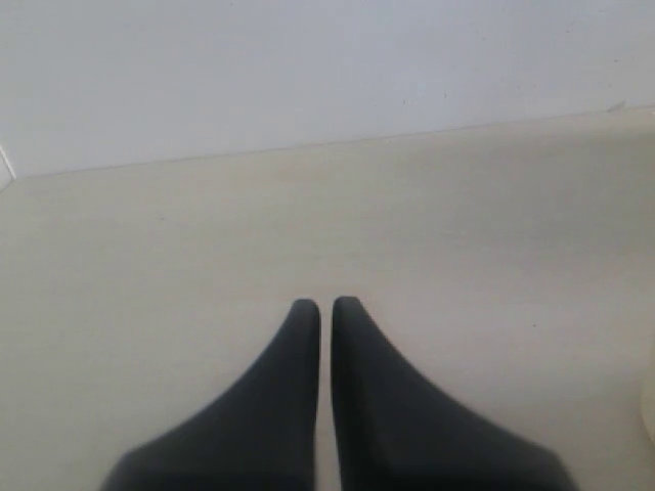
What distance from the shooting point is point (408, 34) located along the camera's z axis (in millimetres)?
606

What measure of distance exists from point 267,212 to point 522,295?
27.7 centimetres

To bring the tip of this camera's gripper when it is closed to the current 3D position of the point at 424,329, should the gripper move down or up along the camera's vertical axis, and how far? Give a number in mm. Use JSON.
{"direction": "down", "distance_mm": 47}

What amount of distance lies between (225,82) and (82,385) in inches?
15.81

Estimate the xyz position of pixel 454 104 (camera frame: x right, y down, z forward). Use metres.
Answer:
(0.169, -0.154, 0.660)

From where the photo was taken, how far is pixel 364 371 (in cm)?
8.2

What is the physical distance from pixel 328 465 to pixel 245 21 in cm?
48.9

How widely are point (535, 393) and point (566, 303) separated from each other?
0.297 ft

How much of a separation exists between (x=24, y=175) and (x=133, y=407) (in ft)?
1.68

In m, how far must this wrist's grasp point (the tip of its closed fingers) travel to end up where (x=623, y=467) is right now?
0.24

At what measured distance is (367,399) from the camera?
0.240 ft

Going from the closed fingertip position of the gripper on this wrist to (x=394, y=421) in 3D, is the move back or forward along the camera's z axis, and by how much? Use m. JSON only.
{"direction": "back", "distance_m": 0.054}

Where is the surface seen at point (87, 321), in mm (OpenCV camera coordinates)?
(-202, 84, 430)

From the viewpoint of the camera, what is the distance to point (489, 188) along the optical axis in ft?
1.76

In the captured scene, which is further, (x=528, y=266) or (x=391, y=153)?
(x=391, y=153)

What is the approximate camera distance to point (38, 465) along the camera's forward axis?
1.051 ft

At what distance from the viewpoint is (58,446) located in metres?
0.33

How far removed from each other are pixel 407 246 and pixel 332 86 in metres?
0.27

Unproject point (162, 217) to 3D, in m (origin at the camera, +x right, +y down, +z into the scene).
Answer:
(-0.184, -0.006, 0.568)

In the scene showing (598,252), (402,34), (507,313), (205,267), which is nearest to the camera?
(507,313)

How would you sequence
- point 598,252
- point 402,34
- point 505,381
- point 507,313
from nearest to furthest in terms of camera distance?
point 505,381 < point 507,313 < point 598,252 < point 402,34

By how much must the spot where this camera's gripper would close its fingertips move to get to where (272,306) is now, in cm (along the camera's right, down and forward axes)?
(-4.5, 3.7, 29.7)

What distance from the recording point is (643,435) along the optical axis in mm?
282

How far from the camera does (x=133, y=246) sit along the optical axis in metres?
0.52

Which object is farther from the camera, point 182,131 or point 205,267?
point 182,131

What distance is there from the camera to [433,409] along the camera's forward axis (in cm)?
7.0

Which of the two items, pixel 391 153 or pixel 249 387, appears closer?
pixel 249 387
